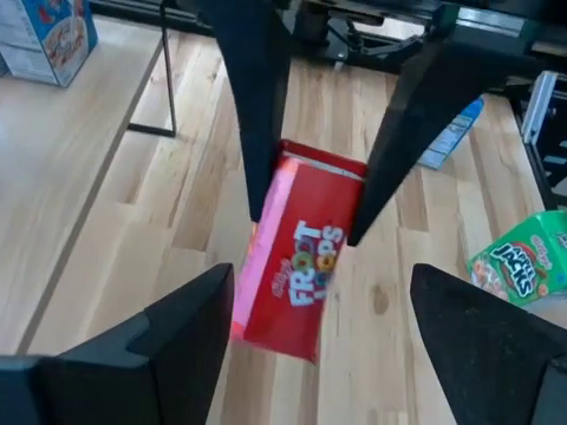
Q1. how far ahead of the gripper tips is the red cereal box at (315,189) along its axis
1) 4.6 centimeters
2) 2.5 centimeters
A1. 2

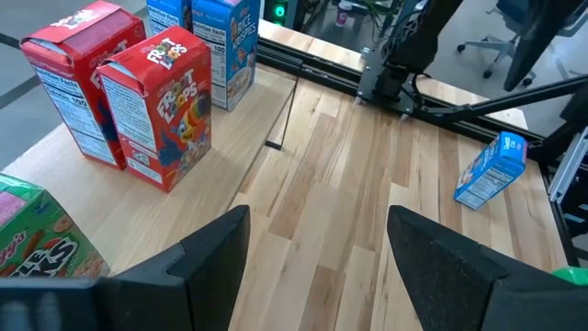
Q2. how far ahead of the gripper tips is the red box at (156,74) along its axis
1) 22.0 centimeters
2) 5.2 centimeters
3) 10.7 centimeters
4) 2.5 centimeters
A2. 3

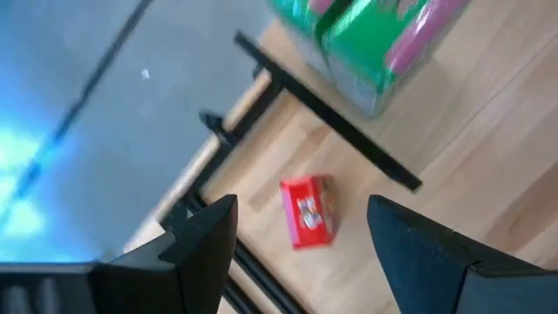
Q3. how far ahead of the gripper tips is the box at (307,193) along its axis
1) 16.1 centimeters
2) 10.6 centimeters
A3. 1

